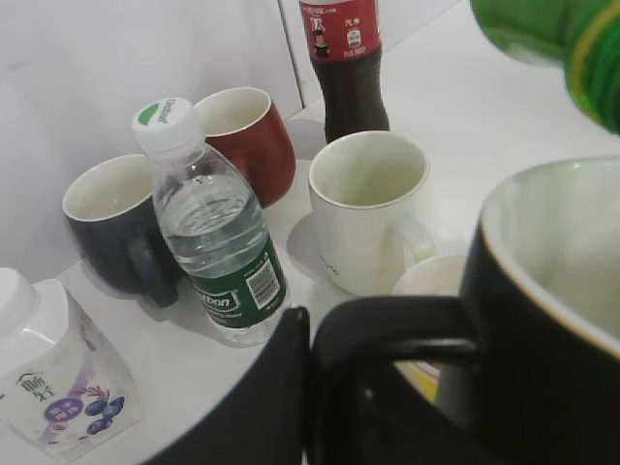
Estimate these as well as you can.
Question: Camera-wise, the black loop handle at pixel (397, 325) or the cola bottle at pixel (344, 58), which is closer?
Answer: the black loop handle

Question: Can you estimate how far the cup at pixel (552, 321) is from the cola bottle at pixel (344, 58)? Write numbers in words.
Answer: thirty-three centimetres

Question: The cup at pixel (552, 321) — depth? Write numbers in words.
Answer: seven centimetres

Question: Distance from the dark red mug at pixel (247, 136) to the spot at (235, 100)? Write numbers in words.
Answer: six centimetres

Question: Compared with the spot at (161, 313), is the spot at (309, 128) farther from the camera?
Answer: yes

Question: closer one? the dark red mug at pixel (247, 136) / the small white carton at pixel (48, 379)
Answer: the small white carton

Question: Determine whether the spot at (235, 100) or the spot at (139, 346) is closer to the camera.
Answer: the spot at (139, 346)

